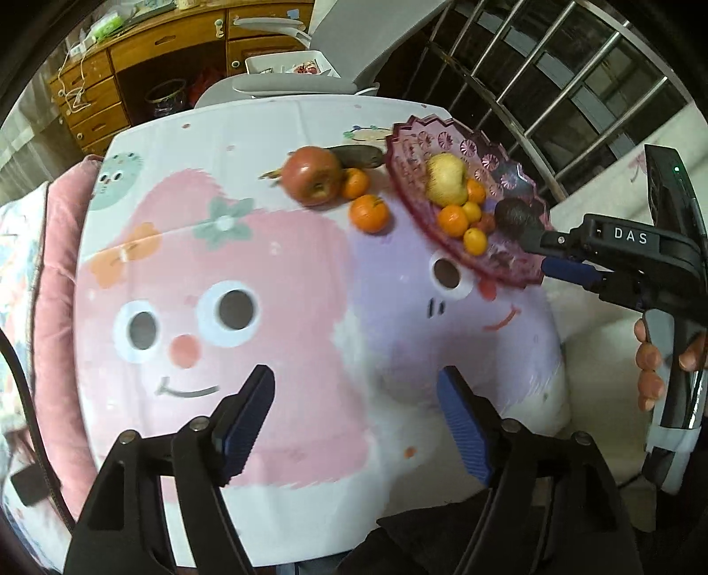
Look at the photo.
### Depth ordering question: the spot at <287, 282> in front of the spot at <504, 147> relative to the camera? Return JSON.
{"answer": true}

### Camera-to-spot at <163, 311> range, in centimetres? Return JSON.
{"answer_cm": 23.6}

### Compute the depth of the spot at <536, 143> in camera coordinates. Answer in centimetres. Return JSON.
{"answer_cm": 41.0}

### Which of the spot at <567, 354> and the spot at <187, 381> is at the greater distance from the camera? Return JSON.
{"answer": "spot at <567, 354>"}

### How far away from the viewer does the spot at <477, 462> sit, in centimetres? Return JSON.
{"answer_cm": 6.9}

